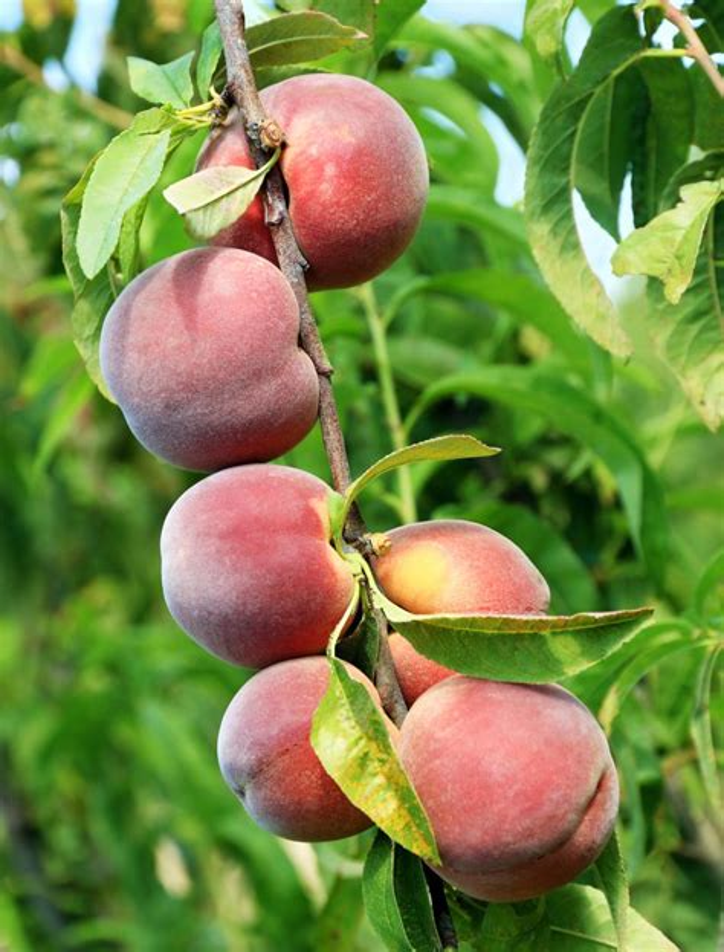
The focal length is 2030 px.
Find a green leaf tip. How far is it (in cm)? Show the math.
Pixel: (368, 763)
Edge pixels: (329, 659), (431, 862)
Apparent size = sqrt((431 - 329)^2 + (862 - 659)^2) = 227 px
Actual size: about 6.4 cm
Depth = focal length * actual size / apparent size = 2030 * 6.4 / 227 = 57.2 cm
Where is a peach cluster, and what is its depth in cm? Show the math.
Pixel: (278, 521)
Edge pixels: (211, 136), (474, 894)
Apparent size = sqrt((474 - 211)^2 + (894 - 136)^2) = 802 px
Actual size: about 24.0 cm
Depth = focal length * actual size / apparent size = 2030 * 24.0 / 802 = 60.7 cm
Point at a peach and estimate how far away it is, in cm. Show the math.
Pixel: (336, 178)
Edge pixels: (300, 77), (370, 275)
Apparent size = sqrt((370 - 300)^2 + (275 - 77)^2) = 210 px
Actual size: about 6.7 cm
Depth = focal length * actual size / apparent size = 2030 * 6.7 / 210 = 64.8 cm
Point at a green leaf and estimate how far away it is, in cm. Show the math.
Pixel: (562, 181)
Edge pixels: (568, 312), (605, 16)
Apparent size = sqrt((605 - 568)^2 + (312 - 16)^2) = 298 px
Actual size: about 10.9 cm
Depth = focal length * actual size / apparent size = 2030 * 10.9 / 298 = 74.3 cm
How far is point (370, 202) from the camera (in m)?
0.64
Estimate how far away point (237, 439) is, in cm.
61.4
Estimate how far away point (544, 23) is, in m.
0.70
